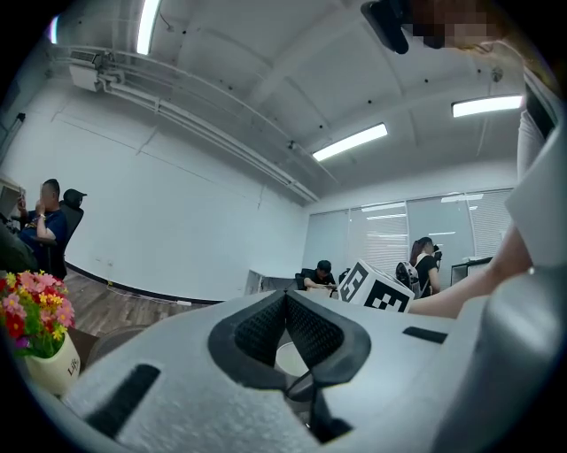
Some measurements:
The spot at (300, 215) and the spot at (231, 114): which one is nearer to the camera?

I'd say the spot at (231, 114).

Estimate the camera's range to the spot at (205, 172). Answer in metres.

Roughly 2.13 meters.

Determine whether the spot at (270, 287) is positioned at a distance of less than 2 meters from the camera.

no

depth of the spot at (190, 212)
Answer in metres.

That's 1.94 meters.

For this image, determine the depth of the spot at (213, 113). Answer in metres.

Close to 2.01 meters.

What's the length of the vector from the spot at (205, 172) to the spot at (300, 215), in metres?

Around 2.45 meters, point to point.

